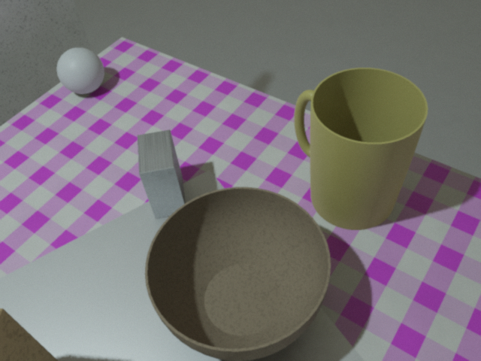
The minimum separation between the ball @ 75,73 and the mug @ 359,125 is 26.9 centimeters.
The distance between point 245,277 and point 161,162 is 12.9 centimeters.
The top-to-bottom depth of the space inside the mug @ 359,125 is 12.1 centimeters.
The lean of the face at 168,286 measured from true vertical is 31 deg.
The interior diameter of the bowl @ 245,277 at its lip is 13.8 centimeters.
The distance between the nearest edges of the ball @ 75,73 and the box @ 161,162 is 16.6 centimeters.
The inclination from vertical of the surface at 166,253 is 15 deg.
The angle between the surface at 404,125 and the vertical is 2 deg.
